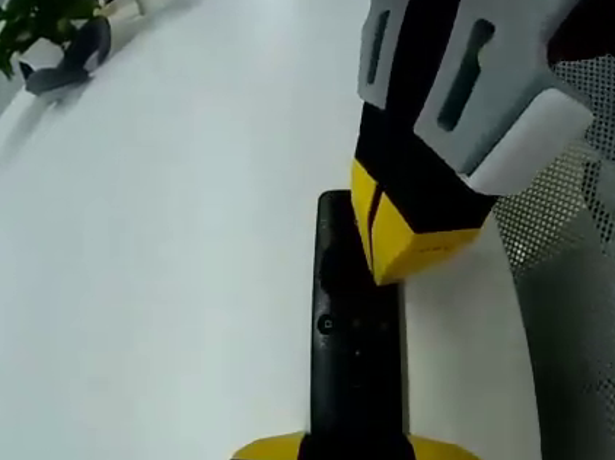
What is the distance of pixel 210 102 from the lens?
23.1cm

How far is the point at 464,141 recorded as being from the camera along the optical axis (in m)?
0.06

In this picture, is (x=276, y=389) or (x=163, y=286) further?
(x=163, y=286)

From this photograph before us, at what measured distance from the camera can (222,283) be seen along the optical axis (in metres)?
0.15

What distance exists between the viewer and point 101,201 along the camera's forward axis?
200mm

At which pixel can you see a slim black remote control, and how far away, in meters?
[354, 373], 0.113 meters

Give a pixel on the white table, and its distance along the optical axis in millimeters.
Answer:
(139, 271), 165 millimeters

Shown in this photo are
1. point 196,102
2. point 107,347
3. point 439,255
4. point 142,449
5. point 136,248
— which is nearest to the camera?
point 439,255

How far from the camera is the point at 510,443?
0.10 m

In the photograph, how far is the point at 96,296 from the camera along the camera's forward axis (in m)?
0.16

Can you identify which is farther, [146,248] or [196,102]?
[196,102]

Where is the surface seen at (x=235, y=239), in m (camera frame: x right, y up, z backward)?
(-0.039, -0.004, -0.165)

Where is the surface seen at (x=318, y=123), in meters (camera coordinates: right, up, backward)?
(0.005, 0.072, -0.200)

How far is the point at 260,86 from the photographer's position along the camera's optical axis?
231mm

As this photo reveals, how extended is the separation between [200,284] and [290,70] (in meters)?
0.19

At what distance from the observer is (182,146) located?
0.21 metres

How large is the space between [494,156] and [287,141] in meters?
0.16

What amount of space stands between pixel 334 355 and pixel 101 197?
0.21 meters

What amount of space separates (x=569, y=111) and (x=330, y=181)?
0.14 metres
